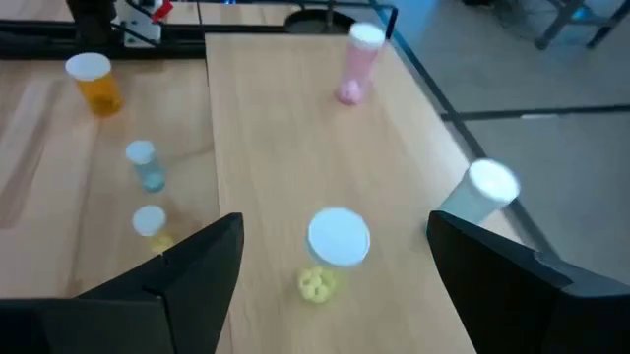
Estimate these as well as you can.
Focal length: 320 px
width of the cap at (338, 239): 2.6 cm
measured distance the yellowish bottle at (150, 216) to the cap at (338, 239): 21.3 cm
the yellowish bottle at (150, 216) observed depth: 28.0 cm
